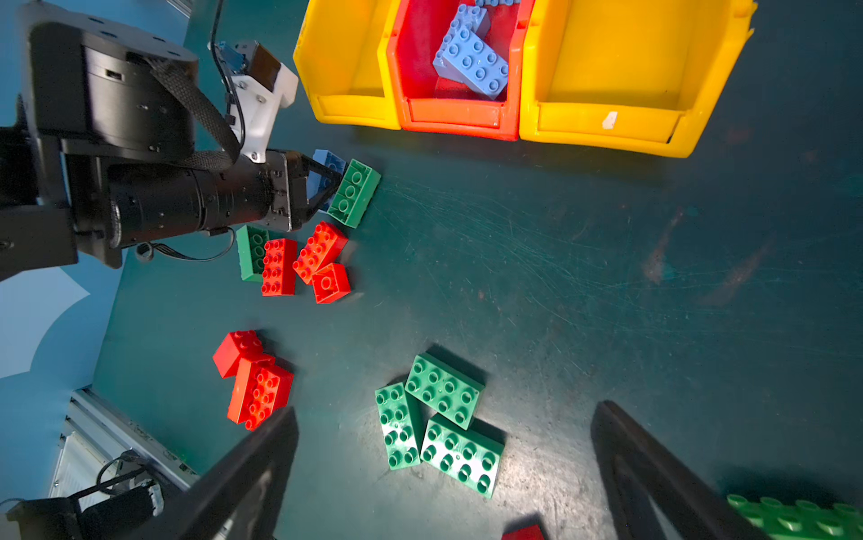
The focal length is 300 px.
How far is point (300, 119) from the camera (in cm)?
41.5
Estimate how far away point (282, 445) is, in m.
0.089
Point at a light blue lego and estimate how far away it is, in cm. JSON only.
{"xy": [483, 70], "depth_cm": 27.0}
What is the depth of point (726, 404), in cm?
20.2
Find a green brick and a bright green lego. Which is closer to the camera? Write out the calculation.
Green brick: pixel (352, 197), depth ≈ 32.9 cm
Bright green lego: pixel (438, 385), depth ≈ 26.3 cm
Comparison: 26.3 < 32.9
Closer to the camera: bright green lego
